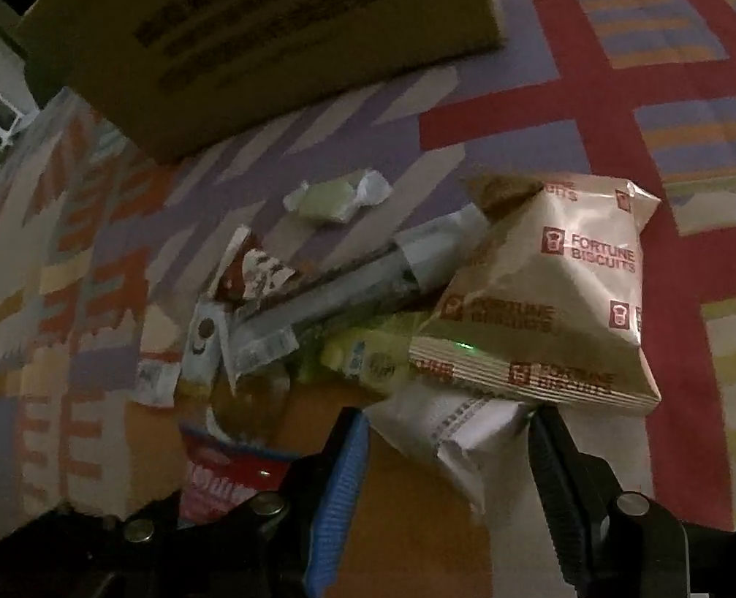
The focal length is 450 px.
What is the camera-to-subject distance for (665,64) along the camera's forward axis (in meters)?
0.148

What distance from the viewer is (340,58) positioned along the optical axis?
0.652 ft

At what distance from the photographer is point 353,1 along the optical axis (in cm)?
16.6

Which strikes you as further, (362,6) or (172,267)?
(172,267)

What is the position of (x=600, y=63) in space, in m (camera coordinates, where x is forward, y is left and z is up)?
(0.163, -0.100, 0.107)

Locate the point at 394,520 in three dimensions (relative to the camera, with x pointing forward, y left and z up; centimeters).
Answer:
(13.7, -0.6, -7.3)

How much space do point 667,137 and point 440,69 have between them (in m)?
0.114

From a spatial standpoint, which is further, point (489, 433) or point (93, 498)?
point (93, 498)

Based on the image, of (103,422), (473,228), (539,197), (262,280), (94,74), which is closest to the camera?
(539,197)

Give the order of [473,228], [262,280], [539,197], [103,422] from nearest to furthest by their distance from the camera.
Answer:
1. [539,197]
2. [473,228]
3. [262,280]
4. [103,422]

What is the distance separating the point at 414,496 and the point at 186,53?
0.222 metres

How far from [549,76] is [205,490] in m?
0.219

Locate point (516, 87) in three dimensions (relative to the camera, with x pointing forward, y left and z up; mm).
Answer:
(177, -63, 95)

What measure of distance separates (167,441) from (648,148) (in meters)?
0.246

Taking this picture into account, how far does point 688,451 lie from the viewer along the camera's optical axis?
10.3 centimetres

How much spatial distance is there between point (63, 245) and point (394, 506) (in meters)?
0.366

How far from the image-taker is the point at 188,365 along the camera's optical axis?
19.3 cm

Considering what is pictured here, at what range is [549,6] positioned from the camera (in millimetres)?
190

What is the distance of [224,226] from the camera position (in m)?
0.227

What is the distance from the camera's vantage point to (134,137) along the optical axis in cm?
24.8

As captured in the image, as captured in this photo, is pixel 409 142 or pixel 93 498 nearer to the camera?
pixel 409 142

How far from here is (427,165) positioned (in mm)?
181

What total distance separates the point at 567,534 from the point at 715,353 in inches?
3.24
